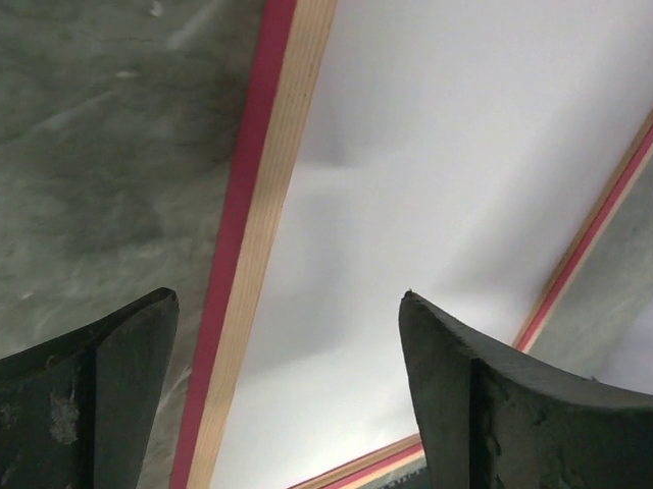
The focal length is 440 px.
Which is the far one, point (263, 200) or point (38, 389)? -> Point (263, 200) is the farther one.
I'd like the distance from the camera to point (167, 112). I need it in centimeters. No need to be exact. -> I'd estimate 14 centimeters.
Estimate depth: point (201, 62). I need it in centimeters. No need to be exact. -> Somewhere near 14 centimeters.
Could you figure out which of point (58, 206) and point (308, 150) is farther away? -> Point (308, 150) is farther.
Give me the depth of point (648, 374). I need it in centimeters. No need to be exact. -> Maybe 76 centimeters.
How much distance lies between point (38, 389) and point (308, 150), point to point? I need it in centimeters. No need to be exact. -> It's about 13 centimeters.
